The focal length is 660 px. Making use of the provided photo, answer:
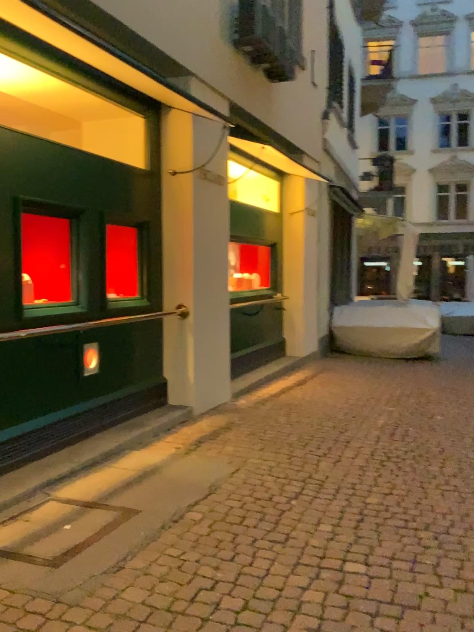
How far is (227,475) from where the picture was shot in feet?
14.2

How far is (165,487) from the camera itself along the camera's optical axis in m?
4.01

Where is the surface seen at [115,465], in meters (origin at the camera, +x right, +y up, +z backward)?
(-0.81, -1.00, -4.38)

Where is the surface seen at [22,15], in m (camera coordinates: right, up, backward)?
(-1.04, 1.46, -3.14)

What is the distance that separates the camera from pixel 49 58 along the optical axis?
169 inches

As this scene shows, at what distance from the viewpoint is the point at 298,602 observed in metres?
2.72

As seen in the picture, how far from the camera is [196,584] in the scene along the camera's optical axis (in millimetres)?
2836

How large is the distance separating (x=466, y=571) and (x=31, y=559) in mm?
1973

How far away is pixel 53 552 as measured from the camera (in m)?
3.02

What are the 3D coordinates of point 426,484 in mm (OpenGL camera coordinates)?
(1204, -1073, -4257)

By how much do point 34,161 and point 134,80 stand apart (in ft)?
2.78

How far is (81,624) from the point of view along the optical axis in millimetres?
2460

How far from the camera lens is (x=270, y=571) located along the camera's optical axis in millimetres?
2991

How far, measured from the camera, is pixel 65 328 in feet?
15.7
